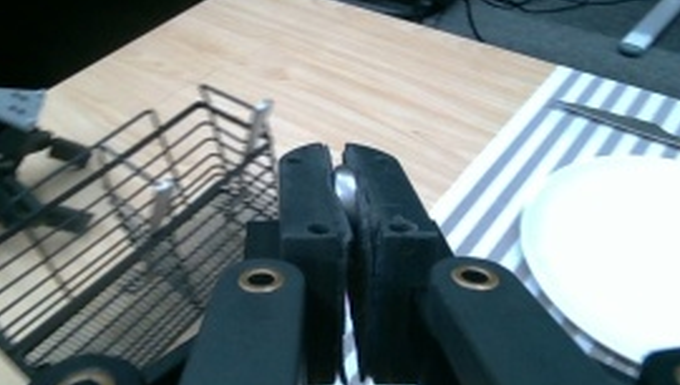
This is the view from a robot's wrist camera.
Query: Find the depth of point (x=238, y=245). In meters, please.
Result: about 0.461 m
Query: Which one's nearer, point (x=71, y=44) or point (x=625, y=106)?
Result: point (x=625, y=106)
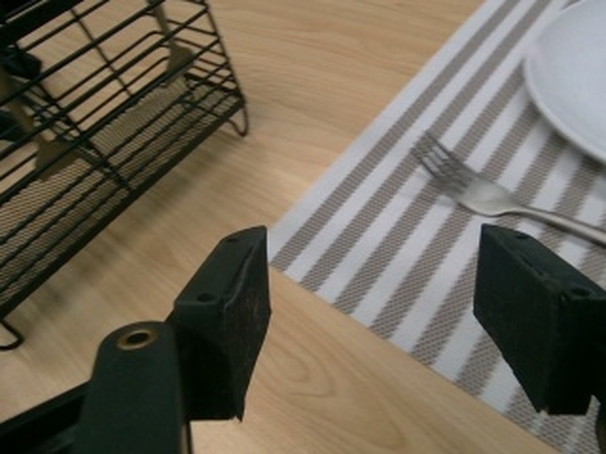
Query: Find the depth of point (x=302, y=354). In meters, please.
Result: about 0.196 m
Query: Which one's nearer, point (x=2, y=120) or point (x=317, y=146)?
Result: point (x=317, y=146)
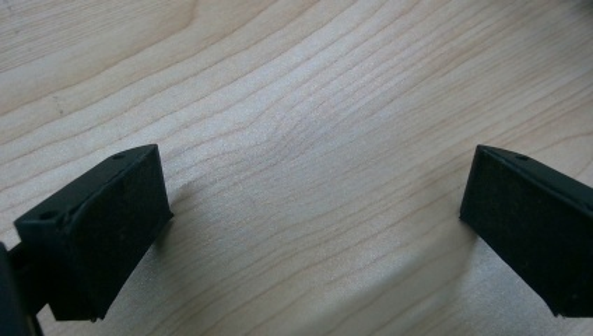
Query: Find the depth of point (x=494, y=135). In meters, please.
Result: about 0.134 m
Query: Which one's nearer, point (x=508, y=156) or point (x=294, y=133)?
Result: point (x=508, y=156)
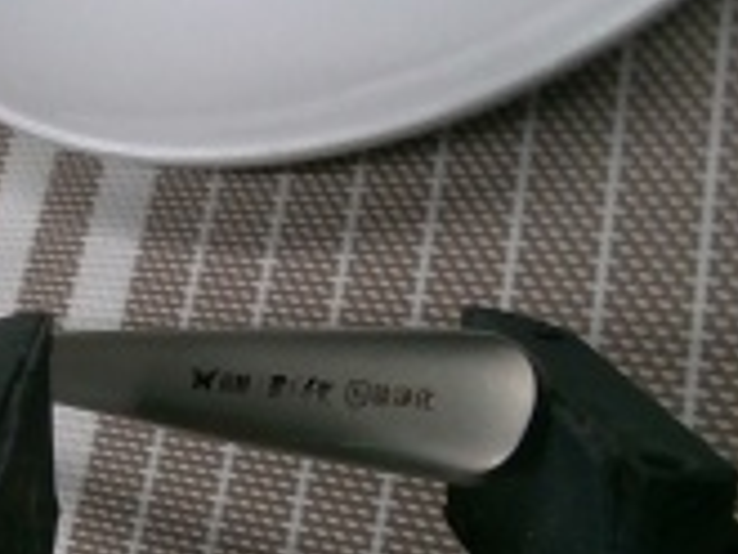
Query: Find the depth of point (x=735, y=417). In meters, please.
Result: about 0.139 m
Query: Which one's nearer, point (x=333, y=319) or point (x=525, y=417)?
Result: point (x=525, y=417)
